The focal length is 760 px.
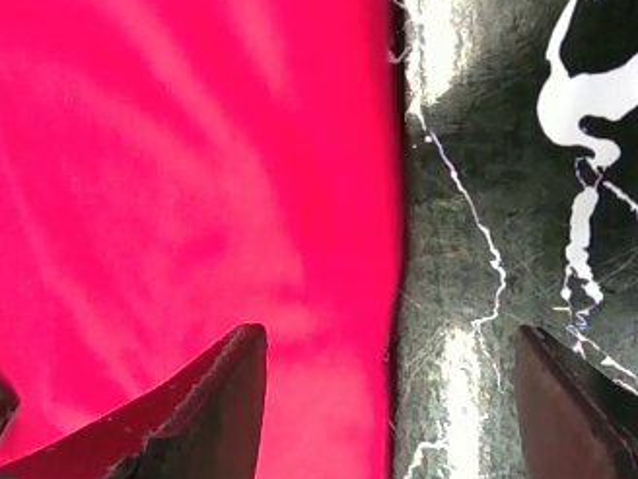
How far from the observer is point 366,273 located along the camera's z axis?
0.171 m

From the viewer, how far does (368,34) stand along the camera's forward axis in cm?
14.2

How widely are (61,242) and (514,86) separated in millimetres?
135

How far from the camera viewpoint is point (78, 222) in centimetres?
20.8

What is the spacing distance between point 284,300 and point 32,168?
0.248 feet

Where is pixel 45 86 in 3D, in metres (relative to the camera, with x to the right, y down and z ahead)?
(-0.064, -0.036, 0.185)

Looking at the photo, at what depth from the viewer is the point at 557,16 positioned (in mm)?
125

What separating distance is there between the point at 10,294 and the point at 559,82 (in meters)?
0.180

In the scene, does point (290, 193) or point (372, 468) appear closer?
point (290, 193)

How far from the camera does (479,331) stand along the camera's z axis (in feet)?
0.552

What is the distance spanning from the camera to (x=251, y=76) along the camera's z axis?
0.156 metres

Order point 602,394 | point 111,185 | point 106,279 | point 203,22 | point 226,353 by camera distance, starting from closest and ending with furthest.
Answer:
1. point 602,394
2. point 226,353
3. point 203,22
4. point 111,185
5. point 106,279

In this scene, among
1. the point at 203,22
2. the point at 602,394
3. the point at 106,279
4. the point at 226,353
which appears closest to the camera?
the point at 602,394

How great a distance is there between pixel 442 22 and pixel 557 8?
2.1 centimetres

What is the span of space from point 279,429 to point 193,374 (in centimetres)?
9.8

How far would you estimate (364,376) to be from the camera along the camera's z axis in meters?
0.188

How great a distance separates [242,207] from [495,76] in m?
0.066

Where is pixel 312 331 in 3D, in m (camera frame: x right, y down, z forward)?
(-0.001, 0.022, 0.186)

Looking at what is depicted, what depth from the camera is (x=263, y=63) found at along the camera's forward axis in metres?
0.154

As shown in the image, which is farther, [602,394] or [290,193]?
[290,193]

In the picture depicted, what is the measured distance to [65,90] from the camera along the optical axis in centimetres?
18.4

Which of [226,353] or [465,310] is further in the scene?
[465,310]

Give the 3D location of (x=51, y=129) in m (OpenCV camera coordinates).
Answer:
(-0.065, -0.027, 0.193)
